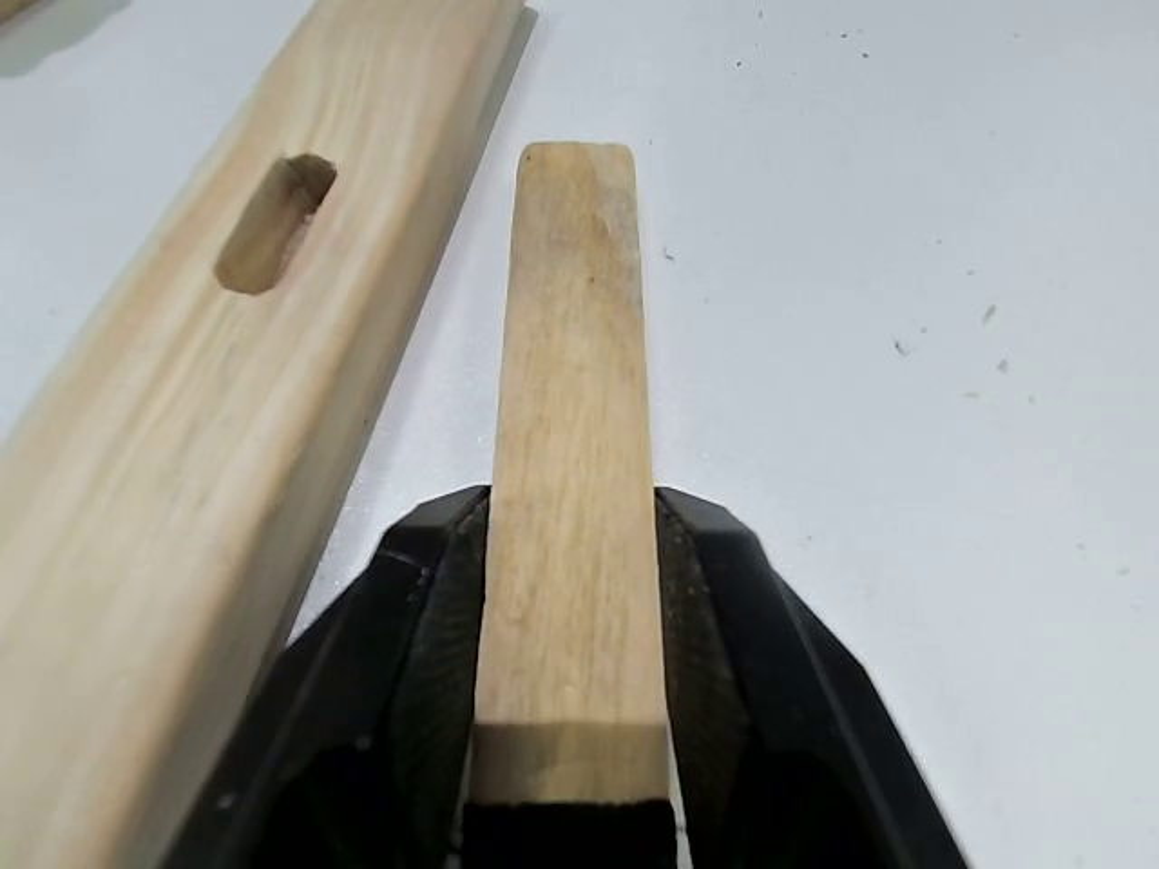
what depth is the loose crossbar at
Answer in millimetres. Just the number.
93
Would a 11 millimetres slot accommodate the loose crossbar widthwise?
No
